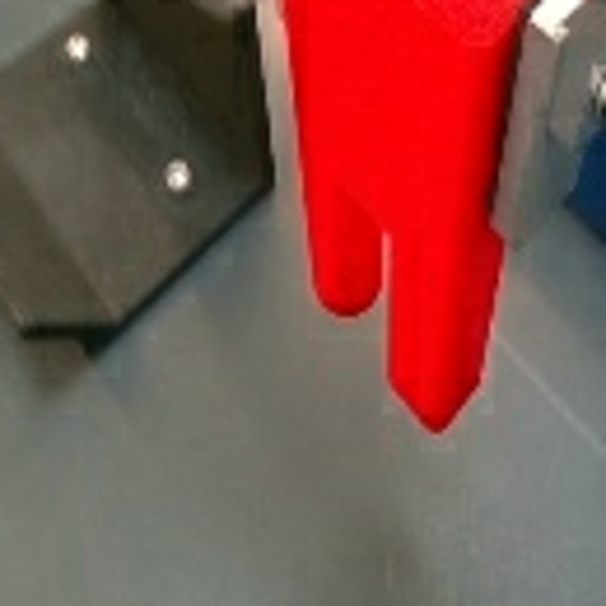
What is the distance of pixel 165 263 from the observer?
0.284 meters

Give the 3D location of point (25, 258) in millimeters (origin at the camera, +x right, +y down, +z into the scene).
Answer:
(-98, -12, 268)

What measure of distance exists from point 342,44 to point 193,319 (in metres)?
0.164

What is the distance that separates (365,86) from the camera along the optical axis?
0.427 ft

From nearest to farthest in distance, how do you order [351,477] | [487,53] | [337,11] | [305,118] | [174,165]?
[487,53]
[337,11]
[305,118]
[351,477]
[174,165]

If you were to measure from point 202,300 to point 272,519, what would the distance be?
0.071 meters

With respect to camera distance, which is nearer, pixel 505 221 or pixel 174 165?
pixel 505 221

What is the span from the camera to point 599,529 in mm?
239

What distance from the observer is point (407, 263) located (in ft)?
0.498

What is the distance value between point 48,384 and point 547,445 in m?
0.179

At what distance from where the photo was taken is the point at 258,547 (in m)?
0.246

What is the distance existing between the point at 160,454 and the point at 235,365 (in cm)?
3.5

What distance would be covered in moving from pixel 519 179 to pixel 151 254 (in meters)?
0.193

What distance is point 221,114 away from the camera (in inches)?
11.67

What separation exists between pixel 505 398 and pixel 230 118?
0.134m

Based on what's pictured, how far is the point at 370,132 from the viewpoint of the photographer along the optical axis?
137 mm

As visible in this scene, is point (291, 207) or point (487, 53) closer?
point (487, 53)

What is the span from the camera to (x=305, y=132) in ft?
0.520

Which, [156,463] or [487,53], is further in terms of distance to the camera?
[156,463]

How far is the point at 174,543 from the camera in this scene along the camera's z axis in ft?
0.815

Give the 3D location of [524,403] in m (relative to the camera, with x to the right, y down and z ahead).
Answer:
(0.079, 0.027, 0.258)

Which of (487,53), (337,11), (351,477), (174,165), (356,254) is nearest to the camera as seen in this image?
(487,53)

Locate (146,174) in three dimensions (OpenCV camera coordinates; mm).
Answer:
(-63, -39, 301)
